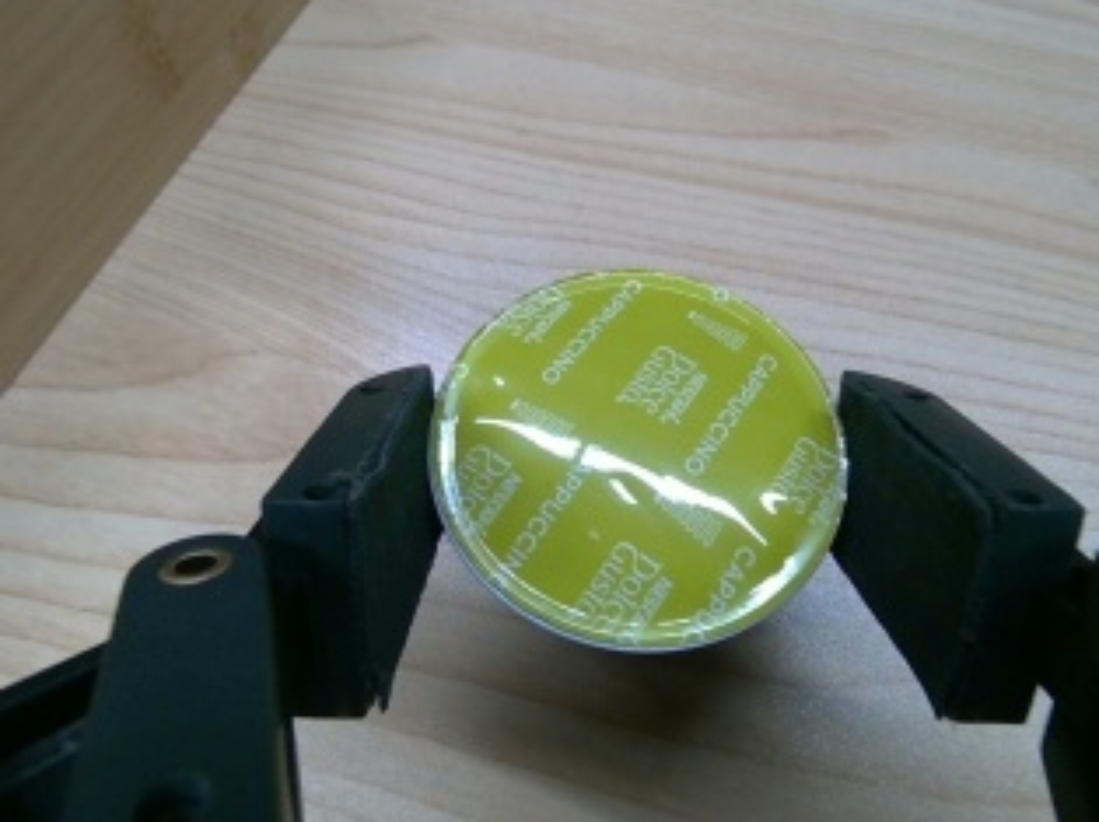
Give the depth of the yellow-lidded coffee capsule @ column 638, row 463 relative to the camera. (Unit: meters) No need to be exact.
Around 0.08 m.
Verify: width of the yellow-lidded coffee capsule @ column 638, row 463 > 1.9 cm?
yep
